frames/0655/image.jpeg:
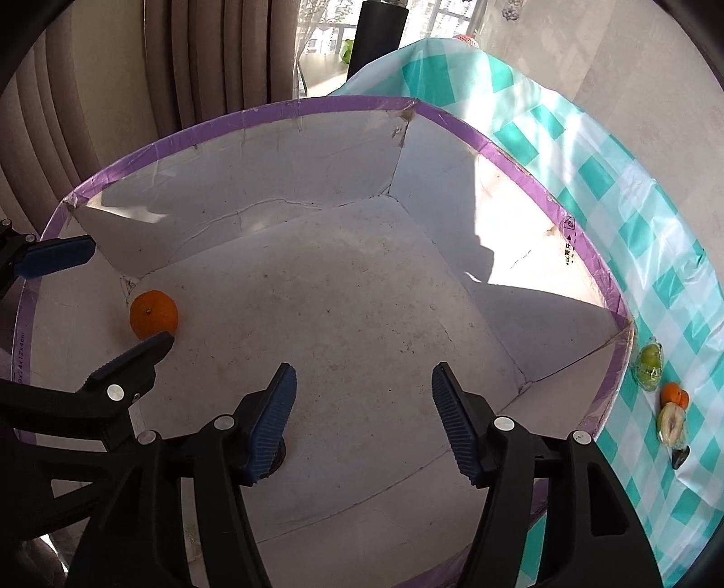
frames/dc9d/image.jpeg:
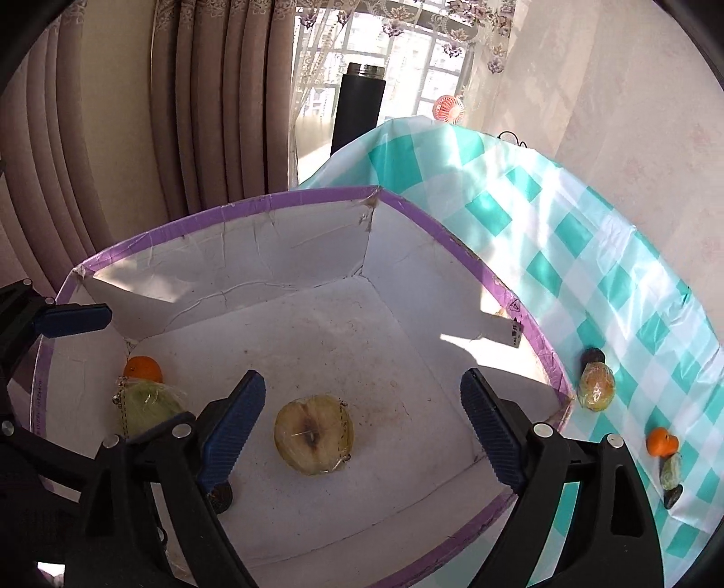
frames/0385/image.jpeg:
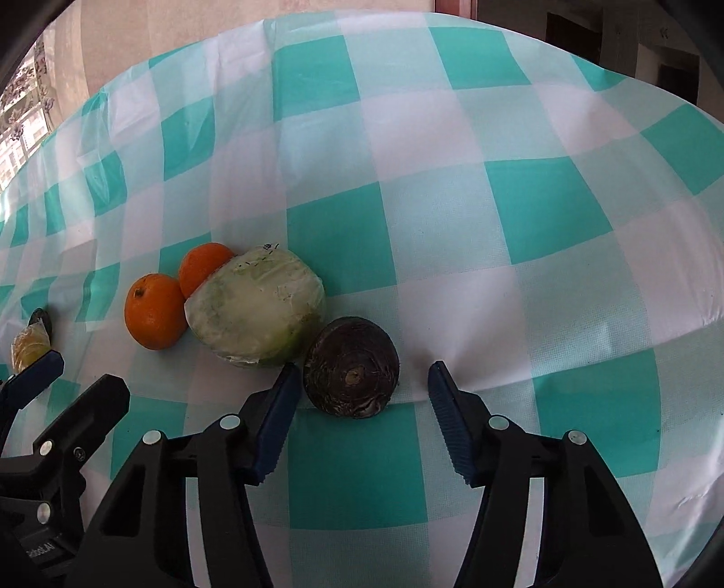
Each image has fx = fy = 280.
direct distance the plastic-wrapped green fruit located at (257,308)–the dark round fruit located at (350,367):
0.05 meters
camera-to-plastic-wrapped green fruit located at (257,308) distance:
0.11 meters
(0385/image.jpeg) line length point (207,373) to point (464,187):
0.16 meters
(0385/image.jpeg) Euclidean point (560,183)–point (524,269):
0.05 meters
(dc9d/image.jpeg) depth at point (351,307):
0.30 meters
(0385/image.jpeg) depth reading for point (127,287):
0.16 meters
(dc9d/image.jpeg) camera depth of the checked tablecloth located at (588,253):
0.33 meters
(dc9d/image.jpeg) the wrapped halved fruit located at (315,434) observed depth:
0.17 meters
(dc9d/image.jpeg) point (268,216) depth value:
0.23 meters
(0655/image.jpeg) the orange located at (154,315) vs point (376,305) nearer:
the orange located at (154,315)
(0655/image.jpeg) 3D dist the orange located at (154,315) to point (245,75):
0.62 meters
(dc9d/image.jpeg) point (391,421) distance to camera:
0.22 meters
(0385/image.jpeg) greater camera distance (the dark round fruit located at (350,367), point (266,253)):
point (266,253)
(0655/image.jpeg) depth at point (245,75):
0.45 meters
